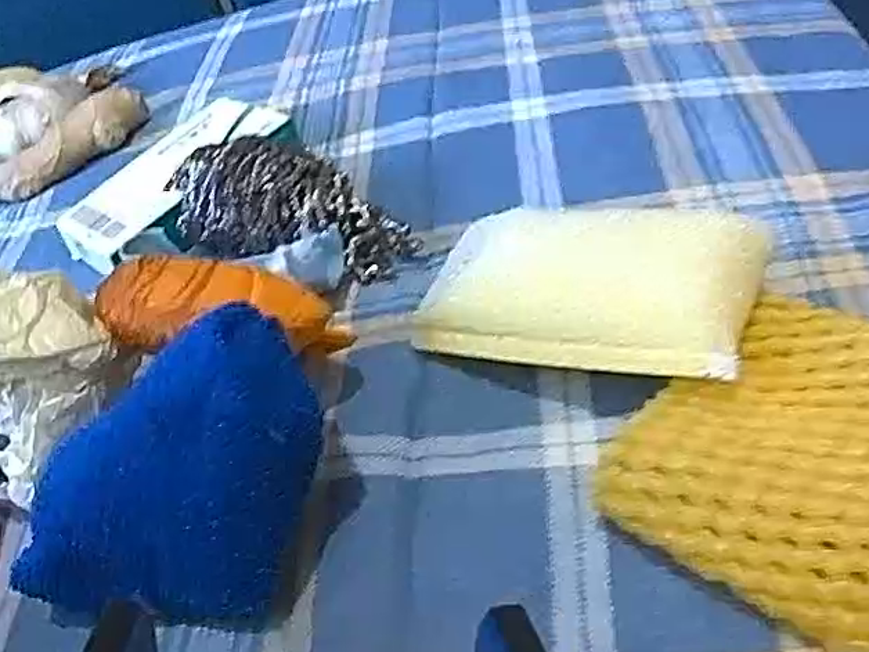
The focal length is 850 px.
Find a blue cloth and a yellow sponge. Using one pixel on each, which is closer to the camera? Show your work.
Blue cloth: at (169, 499), depth ~ 18.1 cm
Yellow sponge: at (814, 481), depth ~ 15.1 cm
Depths: 15.1 < 18.1
Closer: yellow sponge
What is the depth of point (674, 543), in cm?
16.6
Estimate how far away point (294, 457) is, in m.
0.183
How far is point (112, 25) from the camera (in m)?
0.601
